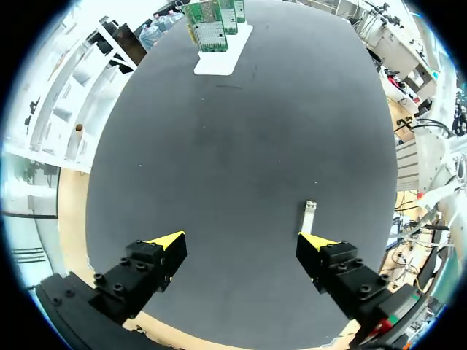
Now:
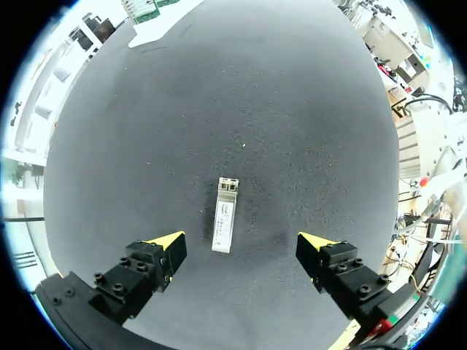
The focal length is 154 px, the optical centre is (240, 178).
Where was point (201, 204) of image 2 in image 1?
[294, 215]
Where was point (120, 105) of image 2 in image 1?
[215, 138]
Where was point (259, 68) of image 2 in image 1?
[320, 128]
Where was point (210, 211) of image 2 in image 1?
[299, 219]
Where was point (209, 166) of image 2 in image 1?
[299, 194]
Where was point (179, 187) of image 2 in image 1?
[281, 206]
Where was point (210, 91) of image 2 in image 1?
[294, 144]
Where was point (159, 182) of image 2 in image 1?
[267, 203]
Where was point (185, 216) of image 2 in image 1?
[284, 222]
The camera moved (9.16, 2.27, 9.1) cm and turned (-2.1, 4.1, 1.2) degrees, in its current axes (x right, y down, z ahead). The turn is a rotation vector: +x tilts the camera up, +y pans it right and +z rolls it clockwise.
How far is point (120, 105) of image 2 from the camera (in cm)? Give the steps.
Match in image 1: (215, 138)
Lens distortion: too large to triangulate
Estimated depth ≈ 12.8 cm
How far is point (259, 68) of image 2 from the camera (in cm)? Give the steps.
Match in image 1: (320, 128)
Lens distortion: too large to triangulate
Estimated depth ≈ 12.9 cm
